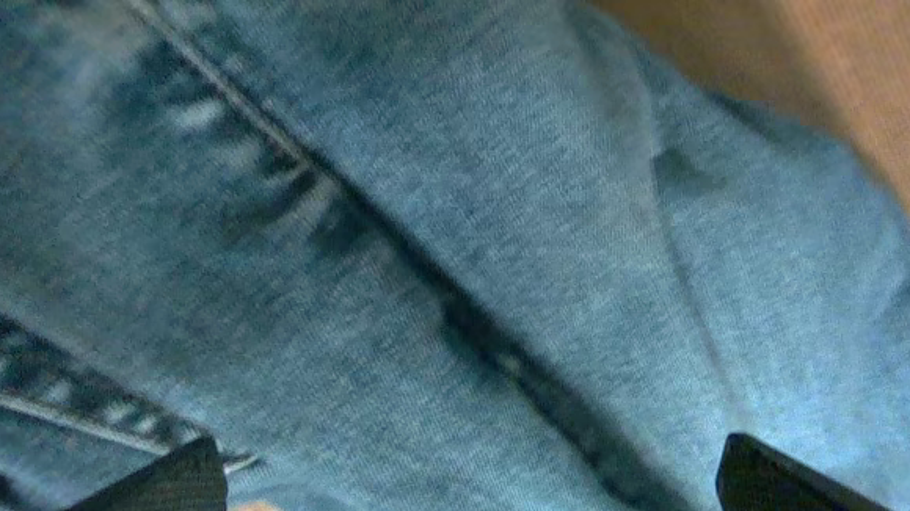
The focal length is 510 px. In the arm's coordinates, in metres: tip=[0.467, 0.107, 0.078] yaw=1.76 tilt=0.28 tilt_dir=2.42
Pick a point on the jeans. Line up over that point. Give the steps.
Jeans: pixel (388, 235)
Spot straight below the gripper: (421, 323)
Gap right in the picture ≈ -0.009 m
Gap up in the picture ≈ 0.027 m
Picture right, in the arm's axes = (cos(yaw), sin(yaw)) = (cos(1.76), sin(1.76)) = (-0.188, 0.982)
Picture up, in the arm's axes = (-sin(yaw), cos(yaw)) = (-0.982, -0.188)
Move = gap right × picture right + gap up × picture up = -0.009 × (-0.188, 0.982) + 0.027 × (-0.982, -0.188) = (-0.025, -0.014) m
Target = tip + move = (0.467, 0.107) + (-0.025, -0.014) = (0.442, 0.093) m
Distance to move = √((-0.025)² + (-0.014)²) = 0.029 m
Lined up before moving (within 0.02 m)? 0.029 ≥ 0.02, so no
